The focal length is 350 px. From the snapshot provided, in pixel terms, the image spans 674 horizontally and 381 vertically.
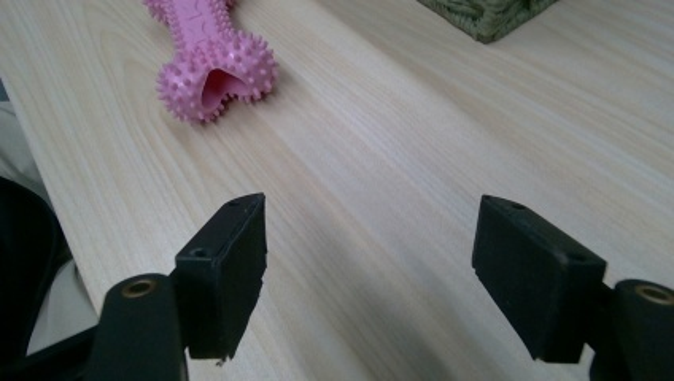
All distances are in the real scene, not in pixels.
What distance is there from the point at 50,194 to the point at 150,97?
0.071 meters

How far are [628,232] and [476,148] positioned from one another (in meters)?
0.064

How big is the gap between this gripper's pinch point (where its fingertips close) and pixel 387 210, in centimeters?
3.5

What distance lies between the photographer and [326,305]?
13.1 centimetres

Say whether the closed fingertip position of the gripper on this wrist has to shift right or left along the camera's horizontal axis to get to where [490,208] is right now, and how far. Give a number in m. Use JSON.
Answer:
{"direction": "right", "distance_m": 0.031}

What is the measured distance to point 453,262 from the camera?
132 mm

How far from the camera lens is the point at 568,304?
6.6 cm

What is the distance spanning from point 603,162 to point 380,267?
0.103m

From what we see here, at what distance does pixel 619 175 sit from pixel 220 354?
16.1cm

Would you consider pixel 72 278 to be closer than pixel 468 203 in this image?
No

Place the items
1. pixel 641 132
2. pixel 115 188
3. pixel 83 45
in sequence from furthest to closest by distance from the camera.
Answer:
pixel 83 45 → pixel 115 188 → pixel 641 132

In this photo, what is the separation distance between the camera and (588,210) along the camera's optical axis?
0.135 m

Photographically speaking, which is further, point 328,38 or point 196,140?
point 328,38

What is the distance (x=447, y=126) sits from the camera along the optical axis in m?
0.161

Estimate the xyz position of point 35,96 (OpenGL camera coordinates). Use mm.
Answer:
(-183, 57, -208)

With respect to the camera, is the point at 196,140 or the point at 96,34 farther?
the point at 96,34

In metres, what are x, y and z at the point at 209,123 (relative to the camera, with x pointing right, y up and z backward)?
(-0.066, 0.035, -0.180)

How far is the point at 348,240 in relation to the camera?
5.57 inches

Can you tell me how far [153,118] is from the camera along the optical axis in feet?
0.614

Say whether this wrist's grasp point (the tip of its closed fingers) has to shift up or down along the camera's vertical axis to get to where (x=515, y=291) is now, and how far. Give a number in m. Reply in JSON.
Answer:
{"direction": "down", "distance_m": 0.017}

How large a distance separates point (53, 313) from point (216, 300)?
0.825 feet

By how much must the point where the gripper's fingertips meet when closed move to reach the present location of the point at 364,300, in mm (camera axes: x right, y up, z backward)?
(2, -35, -18)

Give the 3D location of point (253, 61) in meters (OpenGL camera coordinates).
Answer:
(-0.038, 0.059, -0.159)

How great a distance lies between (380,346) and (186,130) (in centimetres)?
14.0

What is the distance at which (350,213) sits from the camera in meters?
0.147

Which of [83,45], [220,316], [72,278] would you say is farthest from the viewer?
[72,278]

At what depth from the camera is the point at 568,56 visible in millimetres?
170
